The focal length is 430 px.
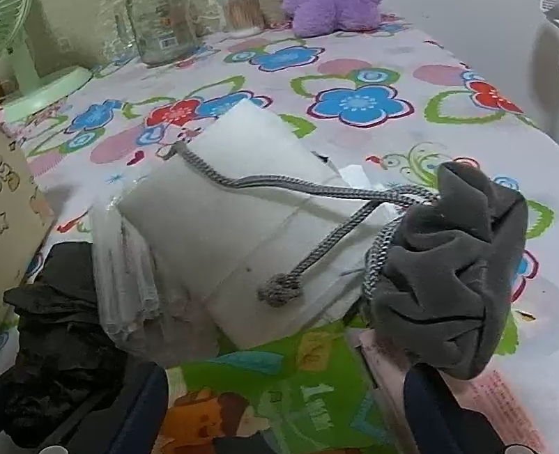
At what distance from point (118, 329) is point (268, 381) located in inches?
2.64

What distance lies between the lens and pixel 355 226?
148 mm

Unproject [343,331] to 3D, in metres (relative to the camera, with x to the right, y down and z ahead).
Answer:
(0.020, 0.033, 0.134)

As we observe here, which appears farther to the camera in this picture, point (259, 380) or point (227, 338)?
point (227, 338)

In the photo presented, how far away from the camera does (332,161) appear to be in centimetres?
26.3

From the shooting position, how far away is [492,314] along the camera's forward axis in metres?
0.10

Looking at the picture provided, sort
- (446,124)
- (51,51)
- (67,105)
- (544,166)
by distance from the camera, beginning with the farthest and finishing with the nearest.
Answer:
(51,51) → (67,105) → (446,124) → (544,166)

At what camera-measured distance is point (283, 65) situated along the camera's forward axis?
0.44 meters

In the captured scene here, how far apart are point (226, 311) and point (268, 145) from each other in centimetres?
6.7

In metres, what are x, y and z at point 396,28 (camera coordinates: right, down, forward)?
(0.155, -0.269, 0.518)

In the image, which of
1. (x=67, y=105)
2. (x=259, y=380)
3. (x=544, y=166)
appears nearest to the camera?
(x=259, y=380)

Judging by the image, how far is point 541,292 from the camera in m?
0.16

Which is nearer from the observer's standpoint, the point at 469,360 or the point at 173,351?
the point at 469,360

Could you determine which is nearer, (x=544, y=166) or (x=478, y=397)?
(x=478, y=397)

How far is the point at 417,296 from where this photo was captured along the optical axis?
0.11 metres

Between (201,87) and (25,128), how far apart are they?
265mm

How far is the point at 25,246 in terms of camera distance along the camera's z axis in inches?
9.08

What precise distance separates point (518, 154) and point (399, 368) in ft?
0.61

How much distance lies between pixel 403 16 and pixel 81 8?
549 millimetres

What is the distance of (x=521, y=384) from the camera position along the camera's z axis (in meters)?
0.13

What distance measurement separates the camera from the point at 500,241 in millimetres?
102

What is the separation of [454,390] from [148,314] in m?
0.12

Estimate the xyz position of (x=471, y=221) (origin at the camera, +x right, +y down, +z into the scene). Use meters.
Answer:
(0.050, -0.002, 0.105)
